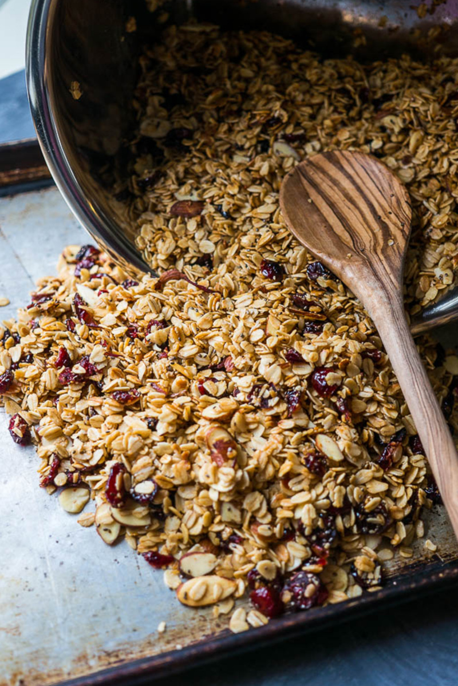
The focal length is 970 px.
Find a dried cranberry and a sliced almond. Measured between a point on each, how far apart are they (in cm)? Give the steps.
Dried cranberry: pixel (116, 486), depth ≈ 33.3 cm
Sliced almond: pixel (205, 590), depth ≈ 32.4 cm
Gap in the image plane ≈ 4.6 cm
Depth gap = 33.3 - 32.4 = 0.9 cm
Total distance = √(gap in the image plane² + depth gap²) = √(4.6² + 0.9²) = 4.7 cm
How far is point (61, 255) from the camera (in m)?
0.433
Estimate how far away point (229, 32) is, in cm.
43.5
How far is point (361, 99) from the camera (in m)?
0.415
